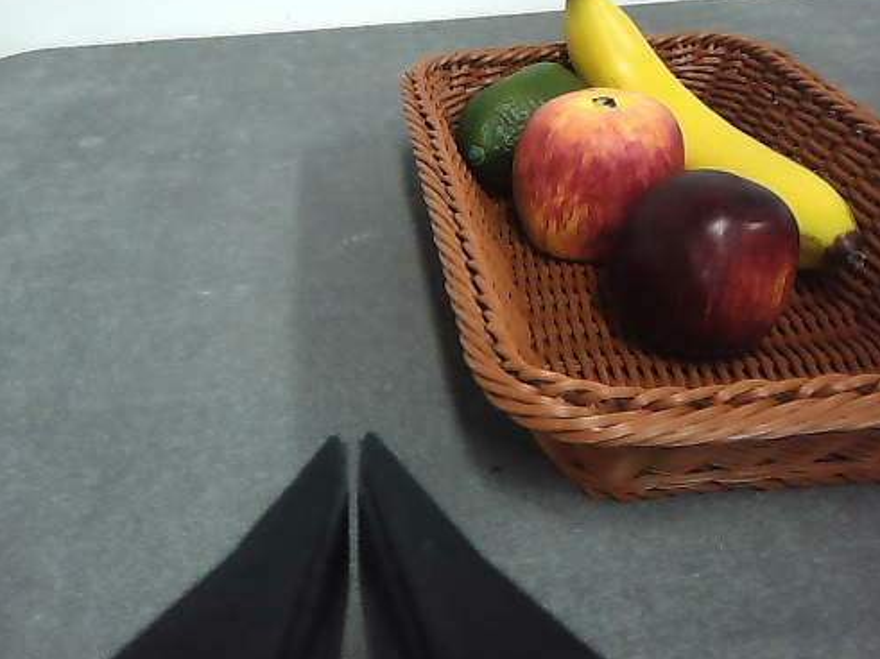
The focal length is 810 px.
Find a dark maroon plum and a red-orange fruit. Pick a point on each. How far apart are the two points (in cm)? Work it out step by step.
Dark maroon plum: pixel (707, 262), depth ≈ 26.7 cm
Red-orange fruit: pixel (595, 167), depth ≈ 31.8 cm
Gap in the image plane ≈ 4.3 cm
Depth gap = 31.8 - 26.7 = 5.1 cm
Straight-line distance = √(gap in the image plane² + depth gap²) = √(4.3² + 5.1²) = 6.7 cm
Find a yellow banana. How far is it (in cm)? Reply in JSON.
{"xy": [724, 145], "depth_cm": 35.4}
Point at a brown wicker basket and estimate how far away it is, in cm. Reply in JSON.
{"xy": [610, 410], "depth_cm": 21.3}
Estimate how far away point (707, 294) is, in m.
0.269
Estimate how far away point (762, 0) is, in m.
0.707
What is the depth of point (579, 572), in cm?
23.8
